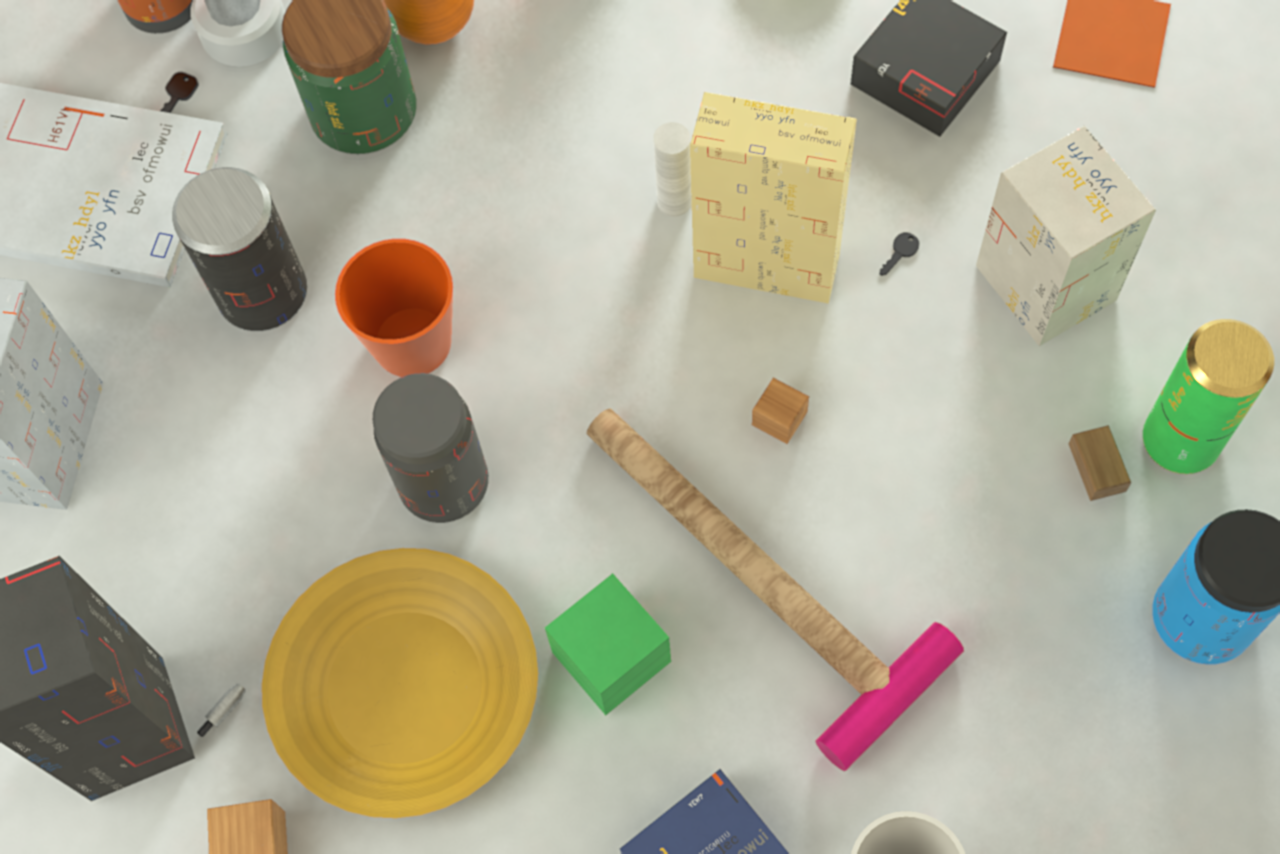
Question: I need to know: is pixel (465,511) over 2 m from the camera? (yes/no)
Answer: no

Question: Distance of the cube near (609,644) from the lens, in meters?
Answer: 1.13 m

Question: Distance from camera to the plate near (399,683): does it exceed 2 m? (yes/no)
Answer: no

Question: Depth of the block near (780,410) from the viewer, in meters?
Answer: 1.21 m

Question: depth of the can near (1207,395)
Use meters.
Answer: 1.10 m

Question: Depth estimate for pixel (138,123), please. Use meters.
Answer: 1.34 m

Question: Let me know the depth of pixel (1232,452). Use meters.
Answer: 1.22 m

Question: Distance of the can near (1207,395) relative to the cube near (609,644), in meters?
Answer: 0.40 m

